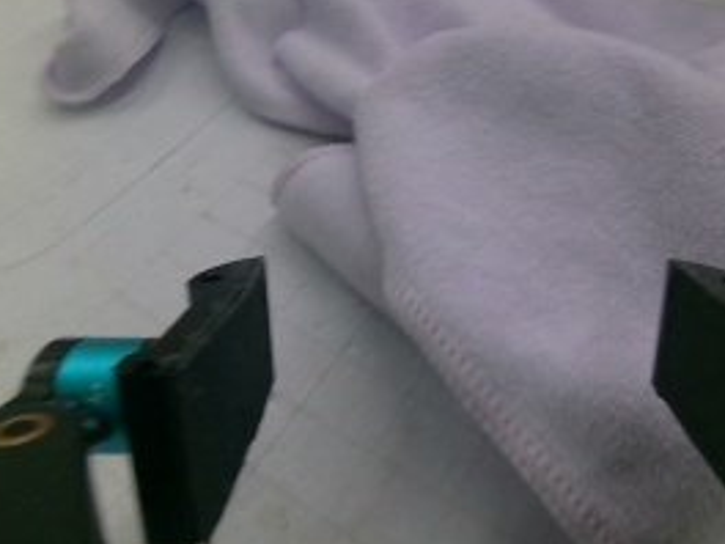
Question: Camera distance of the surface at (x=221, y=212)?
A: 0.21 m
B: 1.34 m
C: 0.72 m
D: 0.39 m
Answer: A

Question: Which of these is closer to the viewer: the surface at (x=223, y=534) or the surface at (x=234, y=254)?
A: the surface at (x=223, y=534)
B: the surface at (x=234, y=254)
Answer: A

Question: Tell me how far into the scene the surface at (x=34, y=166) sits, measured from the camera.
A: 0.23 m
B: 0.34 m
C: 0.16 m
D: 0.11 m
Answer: A

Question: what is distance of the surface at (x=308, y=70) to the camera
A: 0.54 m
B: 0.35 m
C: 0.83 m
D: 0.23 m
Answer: D

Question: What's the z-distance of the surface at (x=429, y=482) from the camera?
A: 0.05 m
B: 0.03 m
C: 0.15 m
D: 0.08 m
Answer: C

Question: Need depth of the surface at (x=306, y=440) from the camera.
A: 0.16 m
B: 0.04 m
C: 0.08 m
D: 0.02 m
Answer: A

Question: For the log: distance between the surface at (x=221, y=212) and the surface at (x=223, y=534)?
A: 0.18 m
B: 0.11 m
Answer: B

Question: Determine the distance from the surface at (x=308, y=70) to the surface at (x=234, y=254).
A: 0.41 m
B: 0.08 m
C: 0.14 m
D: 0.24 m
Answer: B

